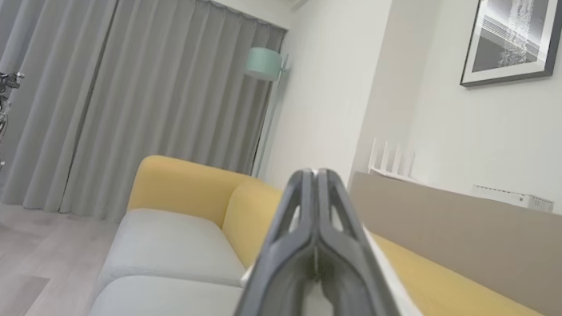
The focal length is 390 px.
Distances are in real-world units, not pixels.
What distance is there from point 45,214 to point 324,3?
8.672ft

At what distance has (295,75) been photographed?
3.11 m

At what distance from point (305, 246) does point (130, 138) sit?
353.7 cm

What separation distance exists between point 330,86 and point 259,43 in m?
1.56

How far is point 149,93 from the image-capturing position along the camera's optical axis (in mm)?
3404

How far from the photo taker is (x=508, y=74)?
4.548 ft

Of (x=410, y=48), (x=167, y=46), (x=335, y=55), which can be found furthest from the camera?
(x=167, y=46)

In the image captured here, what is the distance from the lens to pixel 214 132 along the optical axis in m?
3.59

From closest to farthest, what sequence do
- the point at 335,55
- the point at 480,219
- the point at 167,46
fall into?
1. the point at 480,219
2. the point at 335,55
3. the point at 167,46

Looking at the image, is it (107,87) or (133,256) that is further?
(107,87)

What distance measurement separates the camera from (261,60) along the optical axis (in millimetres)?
3110

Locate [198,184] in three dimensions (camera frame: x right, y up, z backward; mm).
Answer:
(-543, -175, -2663)

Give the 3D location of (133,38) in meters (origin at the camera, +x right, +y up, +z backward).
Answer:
(-1.236, 1.009, -3.349)

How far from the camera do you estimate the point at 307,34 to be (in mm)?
3100

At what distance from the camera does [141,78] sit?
3.38 meters

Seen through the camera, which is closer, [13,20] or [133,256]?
[133,256]

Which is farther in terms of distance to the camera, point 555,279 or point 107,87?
point 107,87

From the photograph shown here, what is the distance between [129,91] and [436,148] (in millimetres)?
2612

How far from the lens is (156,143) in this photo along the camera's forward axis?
3435 millimetres

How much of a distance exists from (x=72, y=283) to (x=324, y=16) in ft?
7.50

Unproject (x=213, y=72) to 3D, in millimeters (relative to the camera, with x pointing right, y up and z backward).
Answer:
(-606, 771, -3562)

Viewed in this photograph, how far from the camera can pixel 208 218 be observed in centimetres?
266.2

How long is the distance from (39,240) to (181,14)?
6.890 feet
